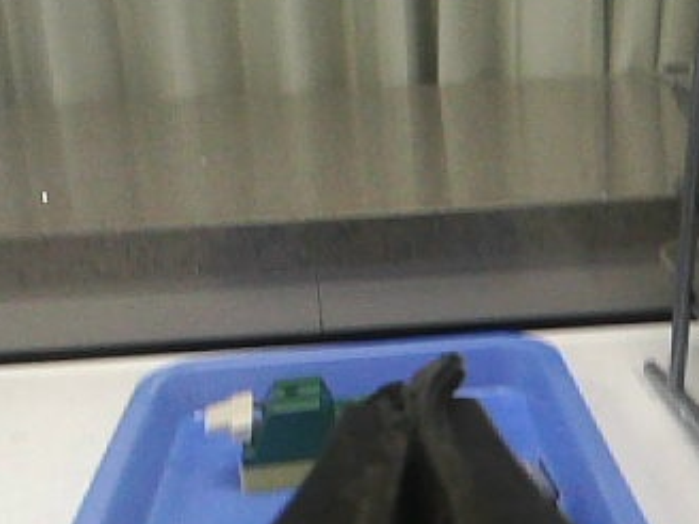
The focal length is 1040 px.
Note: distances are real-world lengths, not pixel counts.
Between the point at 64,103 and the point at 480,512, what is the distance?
4.230 feet

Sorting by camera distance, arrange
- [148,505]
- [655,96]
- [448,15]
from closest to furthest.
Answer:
[148,505] < [655,96] < [448,15]

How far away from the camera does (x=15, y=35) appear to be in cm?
130.9

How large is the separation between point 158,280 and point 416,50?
62.3cm

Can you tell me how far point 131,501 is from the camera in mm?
544

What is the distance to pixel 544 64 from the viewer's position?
126.2 cm

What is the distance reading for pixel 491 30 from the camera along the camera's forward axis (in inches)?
50.28

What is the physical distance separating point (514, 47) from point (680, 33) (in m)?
0.202

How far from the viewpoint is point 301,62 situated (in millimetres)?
1267

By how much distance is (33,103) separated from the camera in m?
1.335

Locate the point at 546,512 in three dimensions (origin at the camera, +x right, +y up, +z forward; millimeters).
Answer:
(17, -21, 89)

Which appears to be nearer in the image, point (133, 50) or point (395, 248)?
point (395, 248)

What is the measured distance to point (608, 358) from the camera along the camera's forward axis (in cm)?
70.1

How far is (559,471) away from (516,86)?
2.446 feet

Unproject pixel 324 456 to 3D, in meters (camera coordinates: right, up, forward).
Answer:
(-0.002, -0.019, 0.105)

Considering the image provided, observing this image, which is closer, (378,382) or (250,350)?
(378,382)

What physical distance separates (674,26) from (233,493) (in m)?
0.912

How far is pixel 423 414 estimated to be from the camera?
11.2 cm

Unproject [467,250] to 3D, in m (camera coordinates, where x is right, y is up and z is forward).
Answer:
(0.084, 0.008, 0.741)

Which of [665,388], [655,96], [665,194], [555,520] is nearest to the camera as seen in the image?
[555,520]

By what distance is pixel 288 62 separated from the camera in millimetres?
1272

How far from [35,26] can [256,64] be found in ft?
0.893

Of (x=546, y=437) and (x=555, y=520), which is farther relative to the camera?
(x=546, y=437)
